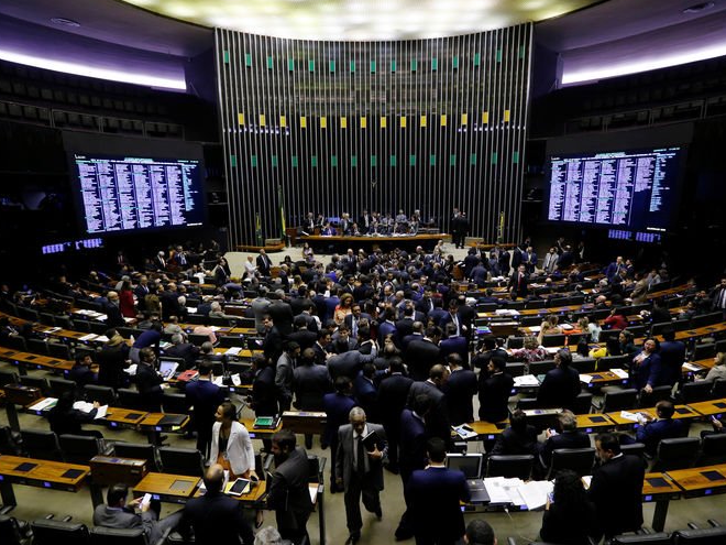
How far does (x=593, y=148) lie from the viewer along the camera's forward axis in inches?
555

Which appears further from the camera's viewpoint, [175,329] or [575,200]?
[575,200]

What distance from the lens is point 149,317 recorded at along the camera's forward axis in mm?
8920

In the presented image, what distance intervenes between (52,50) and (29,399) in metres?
14.7

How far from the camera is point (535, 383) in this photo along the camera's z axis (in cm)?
544

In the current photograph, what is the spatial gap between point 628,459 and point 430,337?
2678 mm

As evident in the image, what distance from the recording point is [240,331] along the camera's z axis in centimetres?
836

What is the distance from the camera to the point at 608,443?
3197mm

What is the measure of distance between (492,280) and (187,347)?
332 inches

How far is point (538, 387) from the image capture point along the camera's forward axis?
5.46m

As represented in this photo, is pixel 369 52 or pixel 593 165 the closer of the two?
pixel 593 165

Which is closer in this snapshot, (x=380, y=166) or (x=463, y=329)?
(x=463, y=329)

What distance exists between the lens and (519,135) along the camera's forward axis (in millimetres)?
18066

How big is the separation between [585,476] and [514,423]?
759 mm

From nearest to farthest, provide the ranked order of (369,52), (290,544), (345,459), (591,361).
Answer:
1. (290,544)
2. (345,459)
3. (591,361)
4. (369,52)

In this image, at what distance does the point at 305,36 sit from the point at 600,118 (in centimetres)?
1226

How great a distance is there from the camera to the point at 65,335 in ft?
26.3

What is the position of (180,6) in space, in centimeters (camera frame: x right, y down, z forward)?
(-600, -879, 1450)

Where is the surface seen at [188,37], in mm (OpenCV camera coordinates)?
(-6652, -8959, 16775)

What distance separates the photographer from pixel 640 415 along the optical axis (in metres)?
4.69

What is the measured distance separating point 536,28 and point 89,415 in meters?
18.7

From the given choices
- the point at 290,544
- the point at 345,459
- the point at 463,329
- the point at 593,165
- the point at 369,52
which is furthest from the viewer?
the point at 369,52

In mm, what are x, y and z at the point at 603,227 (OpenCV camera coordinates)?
(7679, -1438, 13699)
